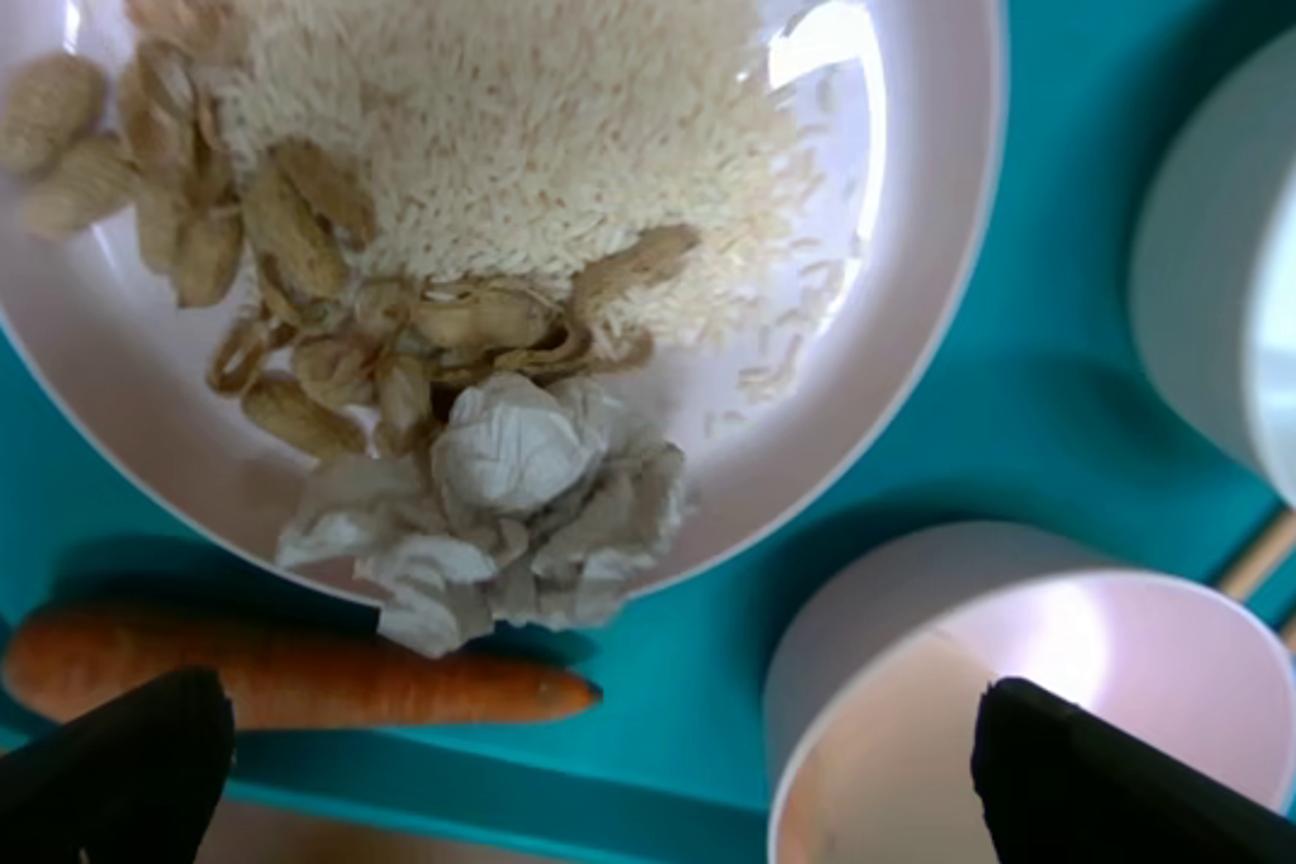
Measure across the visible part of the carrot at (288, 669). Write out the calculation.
Actual size: about 12.5 cm
Edge pixels: (3, 658), (584, 682)
Size in pixels = sqrt((584 - 3)^2 + (682 - 658)^2) = 581 px
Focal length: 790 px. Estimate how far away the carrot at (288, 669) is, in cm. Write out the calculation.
Depth = focal length * actual size / size in pixels = 790 * 12.5 / 581 = 17.0 cm
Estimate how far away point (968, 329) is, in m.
0.181
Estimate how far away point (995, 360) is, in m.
0.184
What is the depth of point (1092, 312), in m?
0.183
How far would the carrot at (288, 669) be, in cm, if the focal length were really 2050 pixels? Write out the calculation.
Depth = focal length * actual size / size in pixels = 2050 * 12.5 / 581 = 44.1 cm
